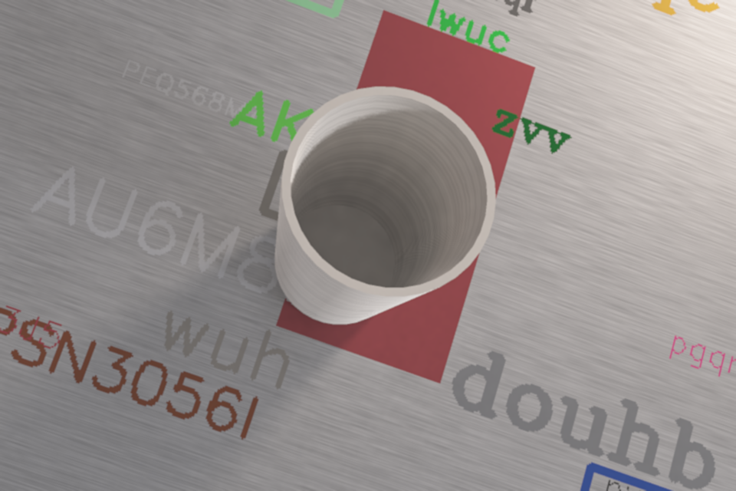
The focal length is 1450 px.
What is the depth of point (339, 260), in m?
0.580
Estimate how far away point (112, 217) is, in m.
0.571
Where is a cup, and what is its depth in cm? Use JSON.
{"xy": [379, 204], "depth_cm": 57.4}
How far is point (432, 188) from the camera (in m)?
0.534
